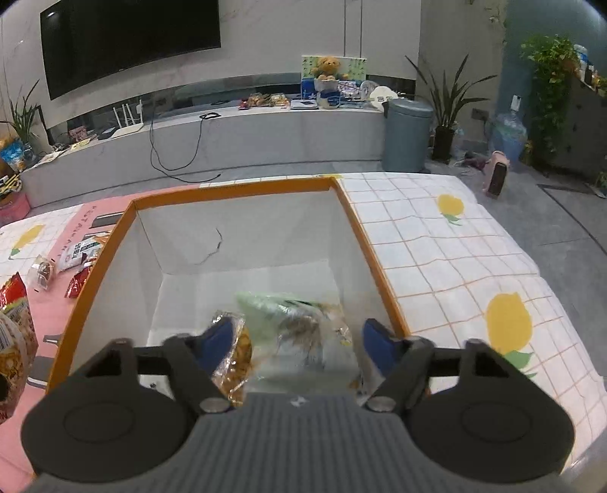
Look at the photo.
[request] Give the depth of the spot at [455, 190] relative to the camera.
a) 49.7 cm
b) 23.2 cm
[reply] a
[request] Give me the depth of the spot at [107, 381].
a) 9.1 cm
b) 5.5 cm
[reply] b
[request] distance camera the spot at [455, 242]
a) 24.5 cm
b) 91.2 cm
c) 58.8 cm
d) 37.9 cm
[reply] d
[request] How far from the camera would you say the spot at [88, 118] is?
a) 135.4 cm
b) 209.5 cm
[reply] a
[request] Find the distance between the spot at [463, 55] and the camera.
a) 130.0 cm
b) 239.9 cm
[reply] a
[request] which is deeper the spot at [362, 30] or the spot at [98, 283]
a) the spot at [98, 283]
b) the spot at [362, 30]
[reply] b
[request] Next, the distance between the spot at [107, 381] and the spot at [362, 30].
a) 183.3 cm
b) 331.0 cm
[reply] a
